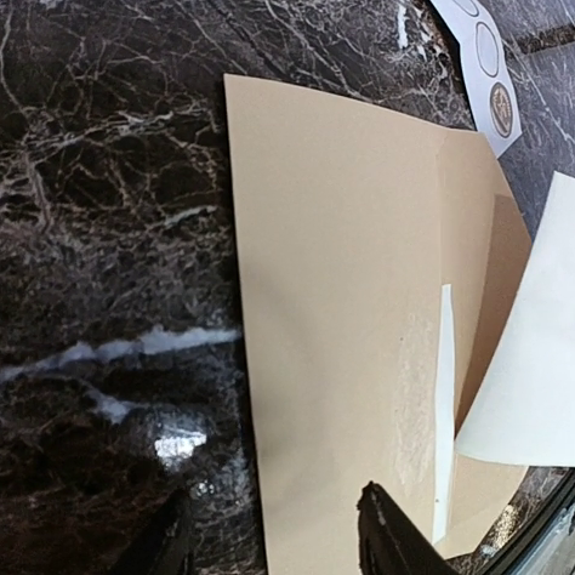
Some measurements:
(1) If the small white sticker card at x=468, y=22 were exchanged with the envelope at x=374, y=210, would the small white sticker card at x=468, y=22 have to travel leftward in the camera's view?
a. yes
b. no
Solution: a
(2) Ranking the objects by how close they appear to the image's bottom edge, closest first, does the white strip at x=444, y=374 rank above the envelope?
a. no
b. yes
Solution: b
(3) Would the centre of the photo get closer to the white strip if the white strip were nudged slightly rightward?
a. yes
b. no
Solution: b
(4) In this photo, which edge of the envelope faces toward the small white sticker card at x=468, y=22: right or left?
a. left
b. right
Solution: b
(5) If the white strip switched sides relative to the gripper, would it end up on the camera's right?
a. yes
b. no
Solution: b
